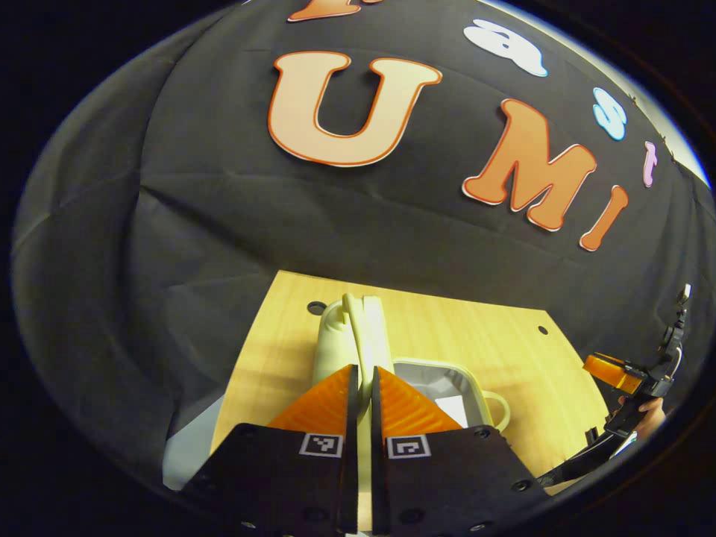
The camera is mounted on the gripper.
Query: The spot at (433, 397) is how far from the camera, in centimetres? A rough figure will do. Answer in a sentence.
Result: The camera is separated from the spot at (433, 397) by 42 cm.
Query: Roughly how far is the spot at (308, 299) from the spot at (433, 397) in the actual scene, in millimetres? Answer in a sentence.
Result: From the spot at (308, 299) to the spot at (433, 397) it is 439 mm.
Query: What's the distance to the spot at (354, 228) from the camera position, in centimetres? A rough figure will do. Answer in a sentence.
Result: The spot at (354, 228) has a depth from the camera of 59 cm.
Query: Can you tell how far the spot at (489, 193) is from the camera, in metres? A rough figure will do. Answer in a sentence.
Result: Looking through the camera, the spot at (489, 193) is about 0.49 m away.
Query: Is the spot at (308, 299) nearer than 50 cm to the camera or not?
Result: Nope.
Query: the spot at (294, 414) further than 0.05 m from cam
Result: Yep.
